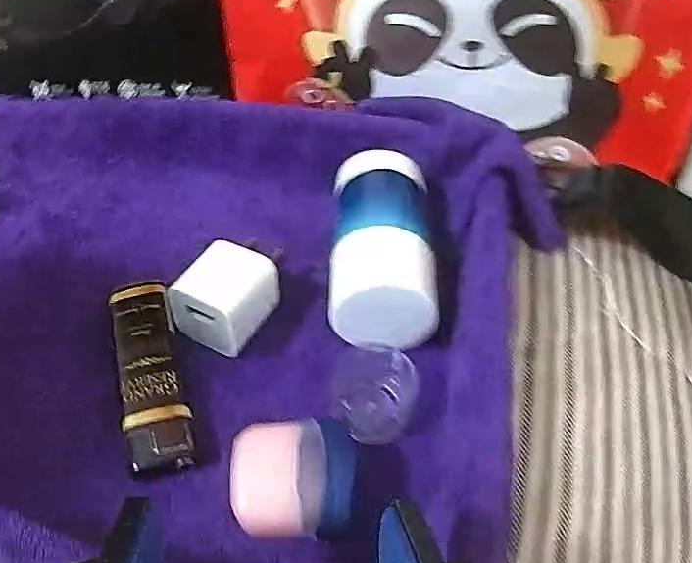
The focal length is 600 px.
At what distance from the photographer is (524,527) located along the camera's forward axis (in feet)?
0.57

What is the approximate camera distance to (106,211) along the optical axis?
26.4 cm

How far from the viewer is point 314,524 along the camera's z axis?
154 millimetres

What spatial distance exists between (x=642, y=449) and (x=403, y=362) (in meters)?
0.10

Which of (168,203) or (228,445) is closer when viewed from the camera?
(228,445)

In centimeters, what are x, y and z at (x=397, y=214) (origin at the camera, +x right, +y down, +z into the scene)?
(1.8, -2.4, 21.1)

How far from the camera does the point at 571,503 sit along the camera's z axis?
0.18 metres

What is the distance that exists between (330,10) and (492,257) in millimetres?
130

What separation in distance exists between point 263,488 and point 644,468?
0.439 ft

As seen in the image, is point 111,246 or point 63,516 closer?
point 63,516

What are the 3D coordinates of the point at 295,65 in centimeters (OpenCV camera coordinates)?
(-2.1, -10.2, 27.0)

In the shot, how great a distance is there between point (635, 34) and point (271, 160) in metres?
0.17

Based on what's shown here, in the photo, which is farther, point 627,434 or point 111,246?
point 111,246

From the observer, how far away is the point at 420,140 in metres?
0.25

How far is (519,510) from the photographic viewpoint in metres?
0.18

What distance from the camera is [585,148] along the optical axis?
0.27 m

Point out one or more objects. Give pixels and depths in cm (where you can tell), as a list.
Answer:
- white charger cube (225,295): 19.5 cm
- clear cap (374,396)
- pink-and-blue eraser (284,477): 15.9 cm
- dark tube (154,382): 18.9 cm
- blue-and-white bottle (382,254): 19.7 cm

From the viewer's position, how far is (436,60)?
0.824ft
